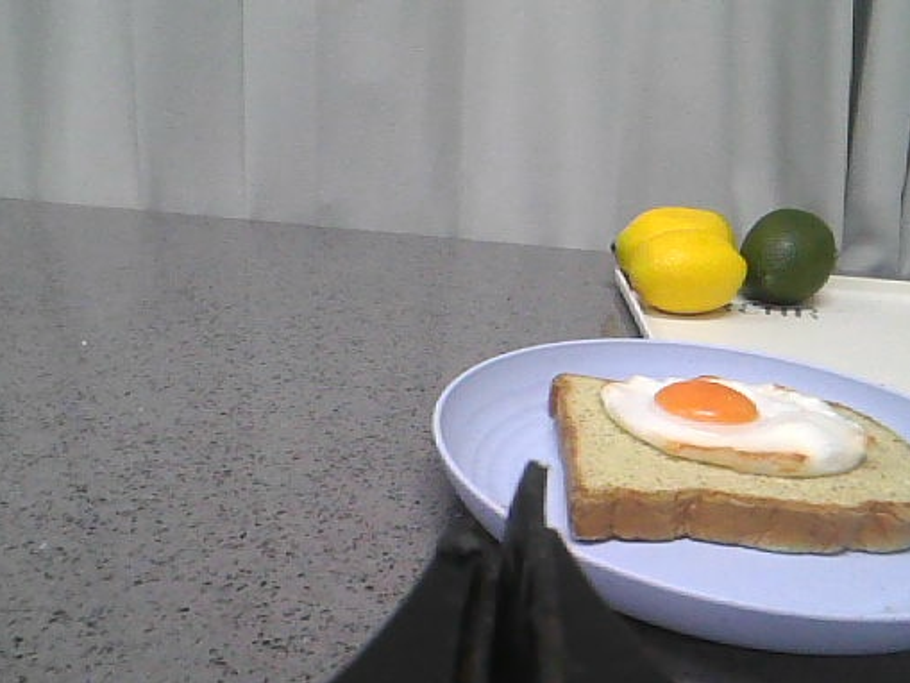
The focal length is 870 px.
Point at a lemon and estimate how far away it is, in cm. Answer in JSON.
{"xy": [682, 269], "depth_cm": 56.9}
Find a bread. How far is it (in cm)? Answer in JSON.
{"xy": [630, 490], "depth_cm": 30.1}
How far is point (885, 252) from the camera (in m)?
0.788
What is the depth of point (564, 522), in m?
0.310
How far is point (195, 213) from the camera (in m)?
0.765
